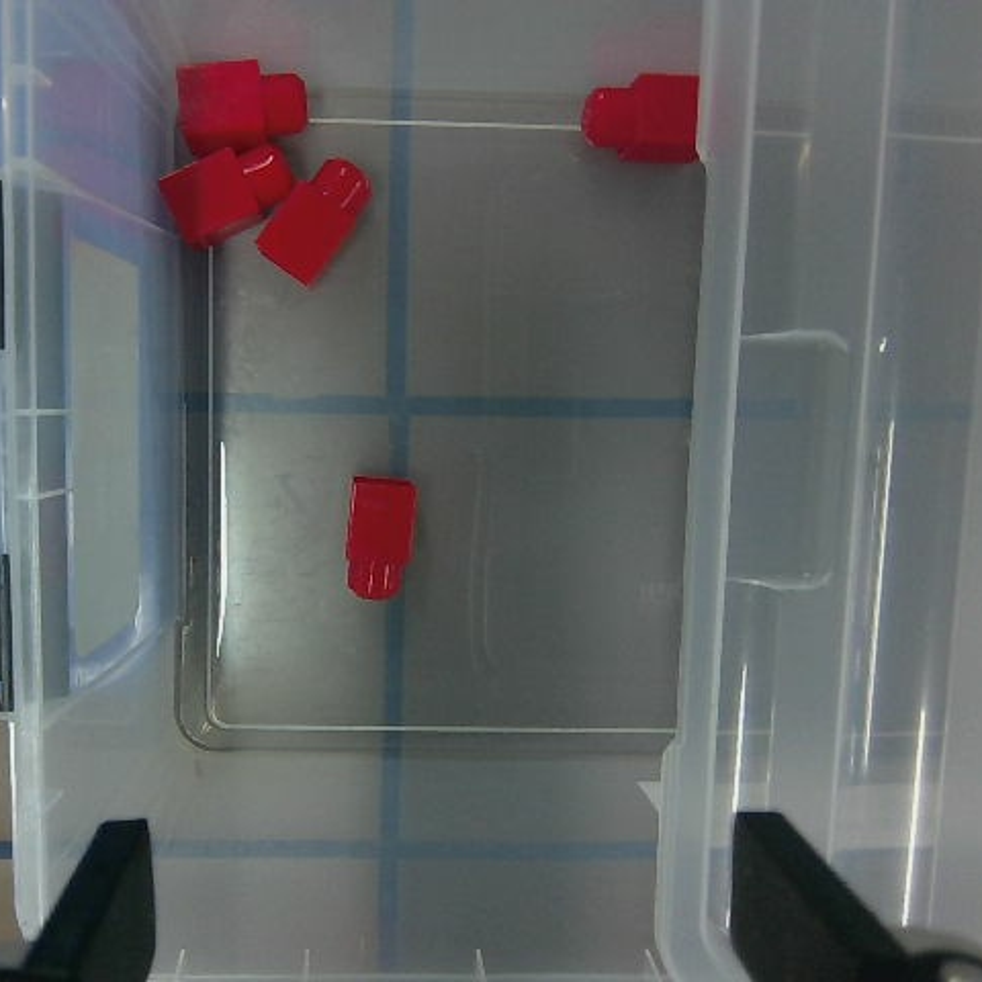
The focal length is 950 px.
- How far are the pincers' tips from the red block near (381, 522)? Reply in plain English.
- About 28.7 cm.
